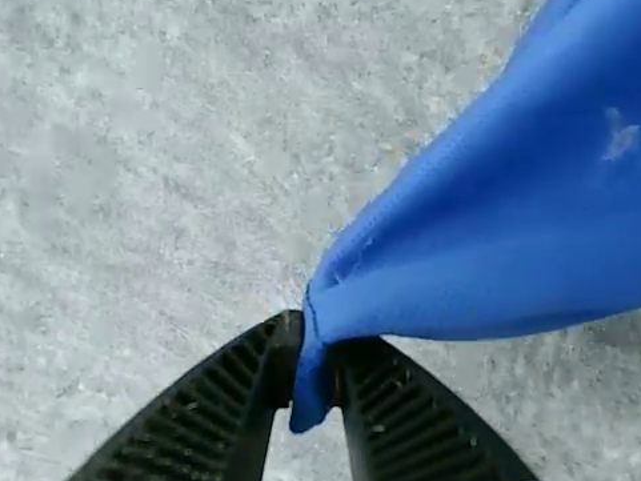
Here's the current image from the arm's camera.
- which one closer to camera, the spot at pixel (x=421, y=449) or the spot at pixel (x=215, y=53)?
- The spot at pixel (x=421, y=449).
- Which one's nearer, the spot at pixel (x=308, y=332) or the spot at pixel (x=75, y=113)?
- The spot at pixel (x=308, y=332).
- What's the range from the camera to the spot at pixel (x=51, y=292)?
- Approx. 235 millimeters.
